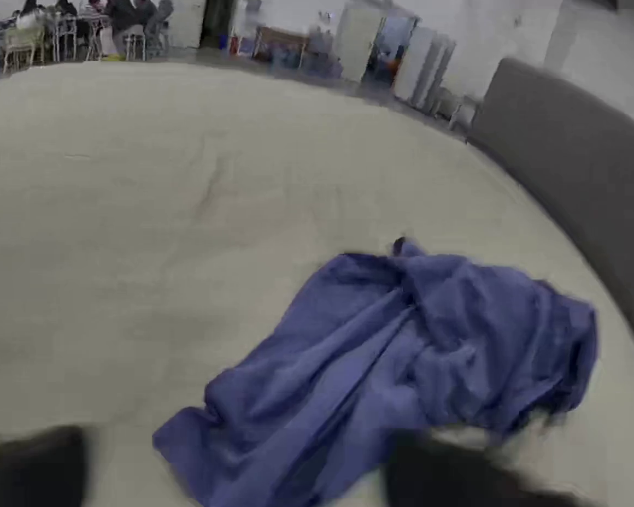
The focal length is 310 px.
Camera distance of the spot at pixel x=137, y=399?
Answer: ~137 mm
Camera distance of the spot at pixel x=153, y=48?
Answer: ~3309 mm
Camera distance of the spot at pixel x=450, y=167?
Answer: ~706 mm
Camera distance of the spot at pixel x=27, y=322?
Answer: ~132 mm
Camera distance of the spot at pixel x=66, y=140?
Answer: ~288 mm
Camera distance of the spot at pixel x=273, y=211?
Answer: ~309 mm
